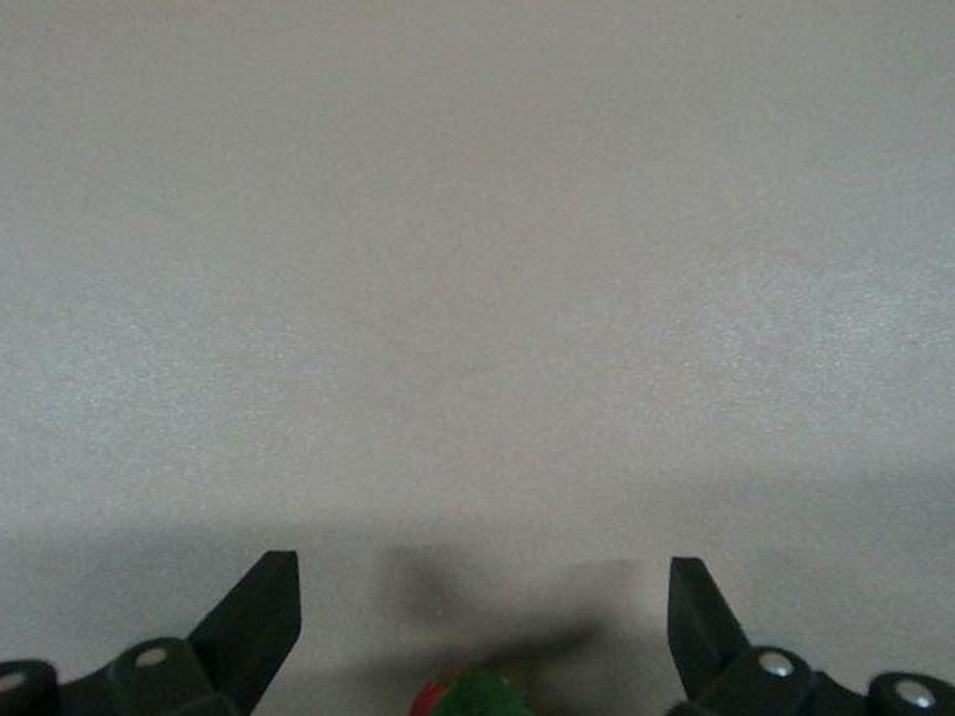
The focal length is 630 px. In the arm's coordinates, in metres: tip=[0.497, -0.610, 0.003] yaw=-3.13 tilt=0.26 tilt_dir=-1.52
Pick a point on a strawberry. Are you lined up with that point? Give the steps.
Strawberry: at (466, 703)
Going straight down, the gripper lands at: (488, 585)
Offset right in the image ≈ -0.003 m
Offset up in the image ≈ -0.021 m
Image right, in the arm's axes = (cos(yaw), sin(yaw)) = (cos(-3.13), sin(-3.13)) = (-1.000, -0.012)
Image up, in the arm's axes = (-sin(yaw), cos(yaw)) = (0.012, -1.000)
Move = offset right × image right + offset up × image up = -0.003 × (-1.000, -0.012) + (-0.021) × (0.012, -1.000) = (0.003, 0.021) m
New position = tip + move = (0.497, -0.610) + (0.003, 0.021) = (0.500, -0.589) m
Length of the move = √(0.003² + 0.021²) = 0.021 m
Lined up (within 0.02 m)? 0.021 ≥ 0.02, so no
